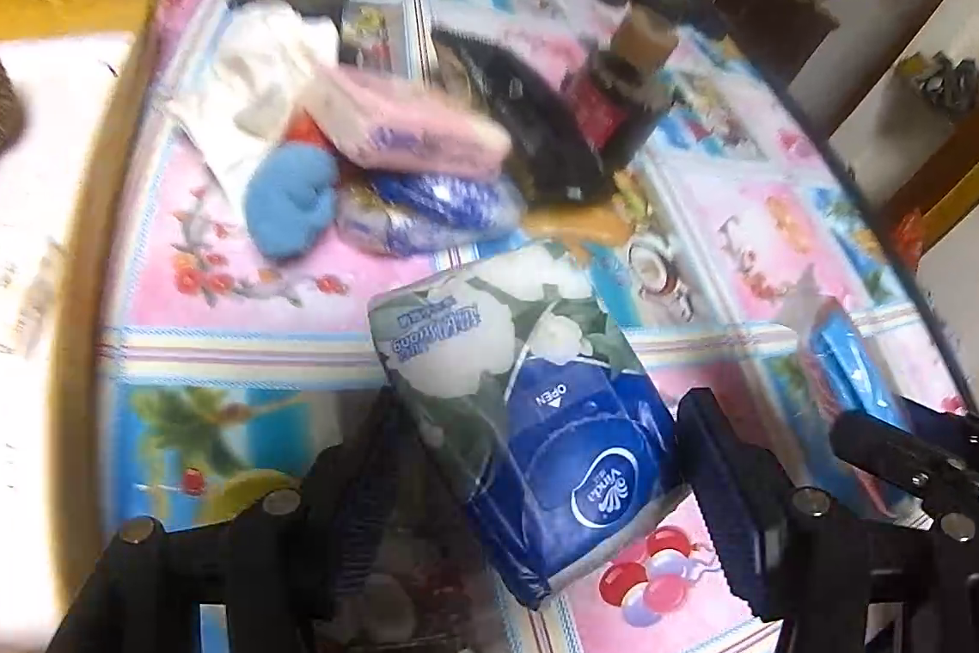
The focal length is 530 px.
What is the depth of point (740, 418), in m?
0.24
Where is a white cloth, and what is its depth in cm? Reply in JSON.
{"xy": [270, 52], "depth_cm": 18.3}
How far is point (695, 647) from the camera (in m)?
0.16
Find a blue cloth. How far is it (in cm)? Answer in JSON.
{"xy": [289, 200], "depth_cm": 18.0}
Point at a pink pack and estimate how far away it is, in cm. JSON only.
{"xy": [388, 122], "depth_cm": 17.4}
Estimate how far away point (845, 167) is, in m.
0.49
